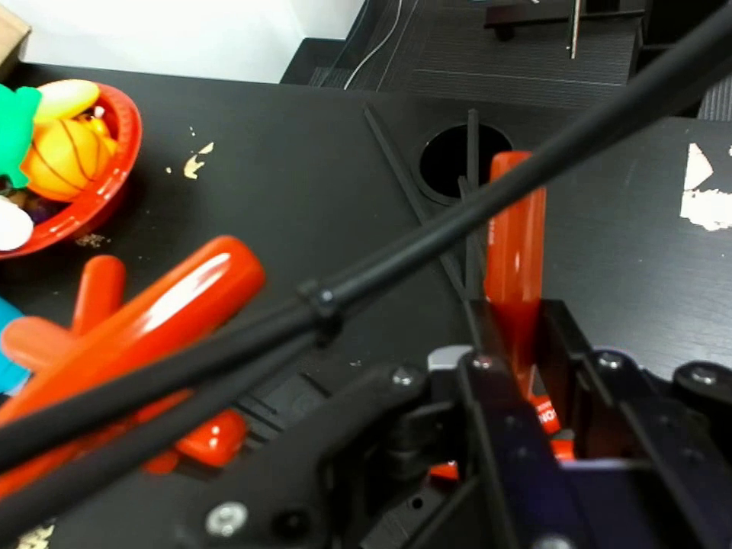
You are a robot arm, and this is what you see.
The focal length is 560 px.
the orange key at (x=515, y=236) depth = 6.0 inches
the point at (x=609, y=329) distance from lens = 13.4 inches
the point at (x=63, y=219) distance from viewpoint = 17.2 inches
the point at (x=469, y=292) depth from viewpoint = 14.8 inches
